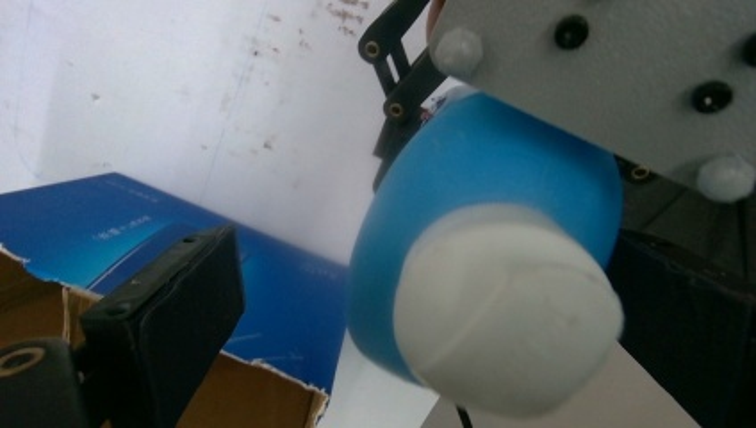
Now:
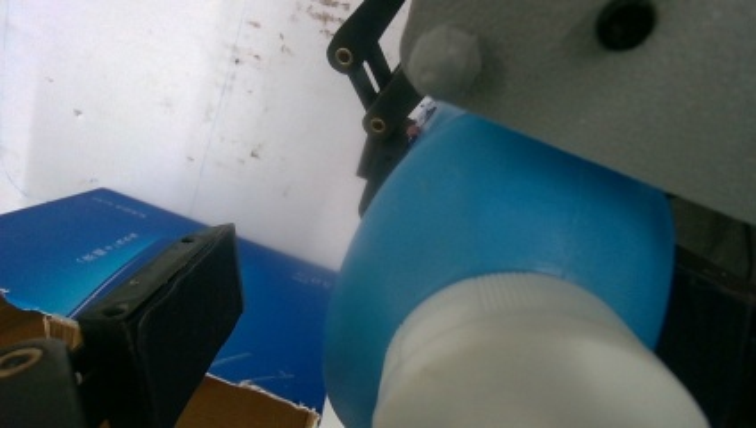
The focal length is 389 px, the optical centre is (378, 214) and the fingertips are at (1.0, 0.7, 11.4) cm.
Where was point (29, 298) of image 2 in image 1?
[49, 269]
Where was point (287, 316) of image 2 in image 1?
[296, 303]
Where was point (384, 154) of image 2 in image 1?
[399, 135]
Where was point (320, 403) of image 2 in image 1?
[329, 384]
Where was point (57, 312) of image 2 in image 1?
[77, 284]
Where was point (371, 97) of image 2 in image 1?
[391, 86]
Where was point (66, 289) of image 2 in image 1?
[85, 263]
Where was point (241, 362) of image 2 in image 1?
[253, 342]
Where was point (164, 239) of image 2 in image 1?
[176, 225]
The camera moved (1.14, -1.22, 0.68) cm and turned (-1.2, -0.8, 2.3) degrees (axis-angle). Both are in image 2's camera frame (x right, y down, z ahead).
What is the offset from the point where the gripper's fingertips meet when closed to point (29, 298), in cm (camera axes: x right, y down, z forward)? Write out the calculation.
Same point in image 1: (49, 269)
Lens distortion: small
With the camera's turn undone = (49, 269) rotated by (1.2, 0.8, -2.3) degrees = (61, 273)
Shift in x = 61 - 29 = 32 px
Pixels from centre = 61 - 378 = -317 px
Depth = (focal length × move right - pixels from centre × move ahead) / shift = (389 × 1.14 - (-317) × 0.68) / 32 = (443.46 - (-215.56)) / 32 = 659.02 / 32 = 20.6 cm
Right of the camera ≈ -18.7 cm
Down from the camera ≈ 4.5 cm
From the fingertips = (right, down, depth) - fingertips = (-18.7, 4.5, 20.6) - (1.0, 0.7, 11.4) = (-19.7, 3.8, 9.2) cm
If I closed now, would that point be between the fingertips? no
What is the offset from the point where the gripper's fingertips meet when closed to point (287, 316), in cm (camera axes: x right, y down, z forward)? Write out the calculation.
Same point in image 1: (296, 303)
Lens distortion: small
With the camera's turn undone = (296, 303) rotated by (1.2, 0.8, -2.3) degrees = (305, 297)
Shift in y = 297 - 316 = -19 px
Pixels from centre = 297 - 214 = 83 px
Depth = (focal length × move down - pixels from centre × move ahead) / shift = (389 × (-1.22) - 83 × 0.68) / (-19) = (-474.58 - 56.44) / (-19) = -531.02 / (-19) = 27.9 cm
Right of the camera = (x - centre x) × depth / focal length = (287 - 378) × 27.9 / 389 = -6.5 cm
Down from the camera = (y - centre y) × depth / focal length = (316 - 214) × 27.9 / 389 = 7.3 cm
From the fingertips = (right, down, depth) - fingertips = (-6.5, 7.3, 27.9) - (1.0, 0.7, 11.4) = (-7.5, 6.6, 16.5) cm
If I closed now, would that point be between the fingertips? no
